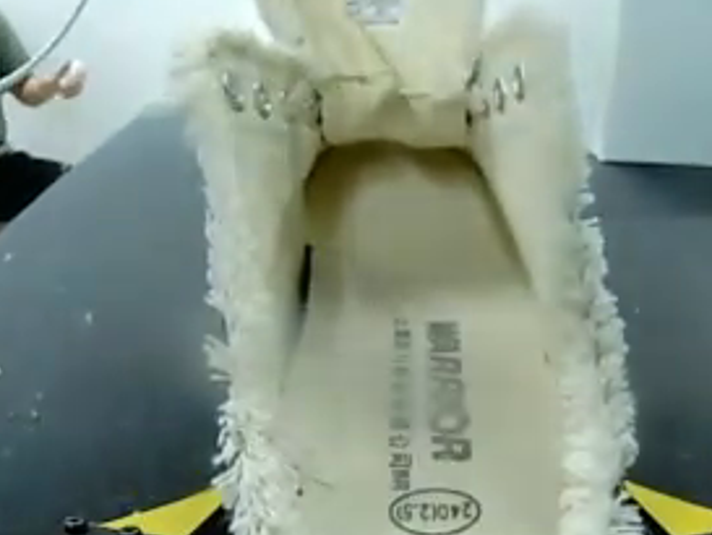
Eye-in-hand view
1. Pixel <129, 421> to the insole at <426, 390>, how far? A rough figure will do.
That's roughly 9 centimetres.
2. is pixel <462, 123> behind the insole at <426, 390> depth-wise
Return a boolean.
true
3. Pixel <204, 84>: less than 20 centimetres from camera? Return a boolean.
true
